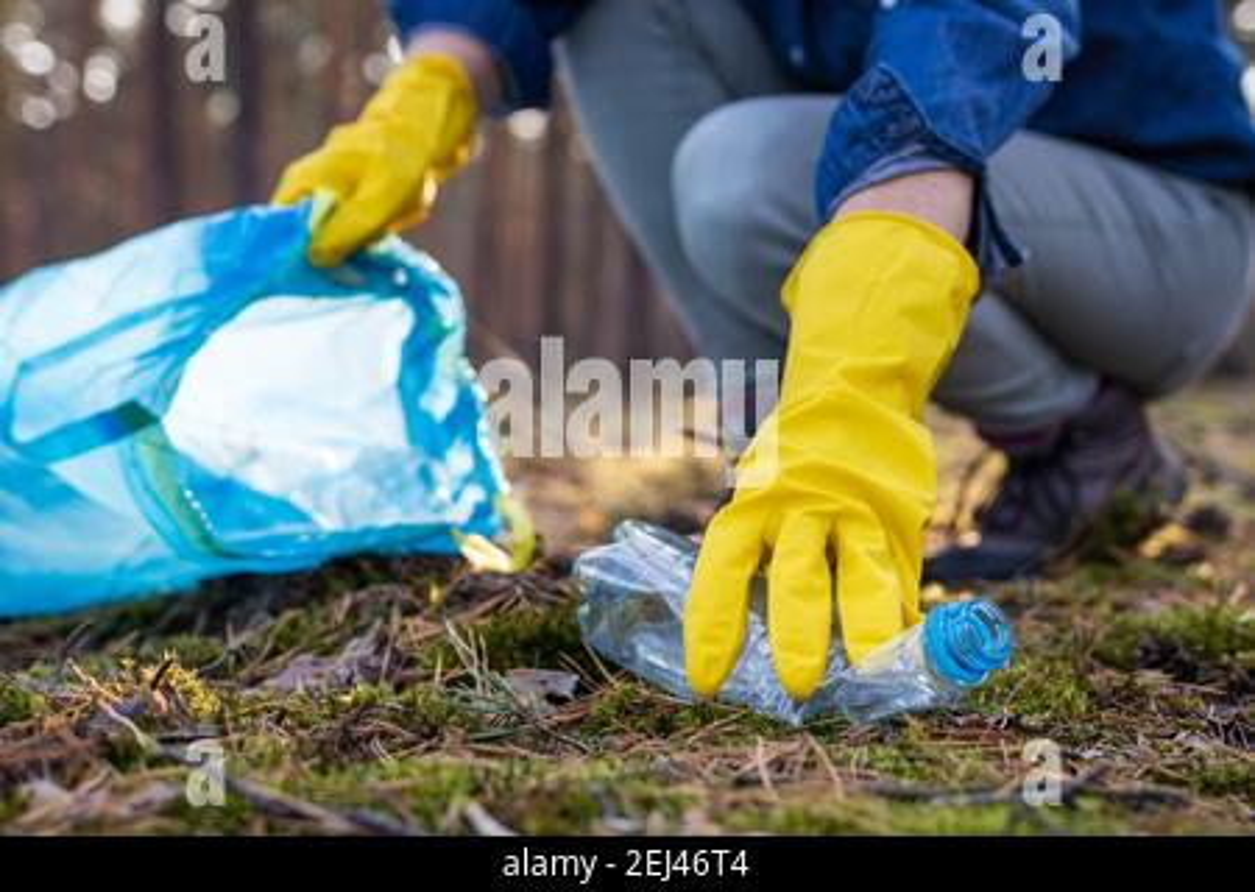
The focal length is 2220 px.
Estimate the camera's range to the bottle cap. [m] Just the number. 1.01
What's the camera's distance to the hiking boot at pixel (1069, 494)? [m] Just the number. 1.68
Range to the yellow rubber glove at pixel (840, 455)? [m] Just the number. 1.12
Which is farther from the spot the photo was taken from, the crumpled plastic bottle at pixel (854, 695) or the point at (380, 126)? point at (380, 126)
Give the depth of the point at (425, 558) relative to the camera. [m] Just the number. 1.38
Quick one: depth of the point at (1055, 556)? [m] Just the number. 1.62
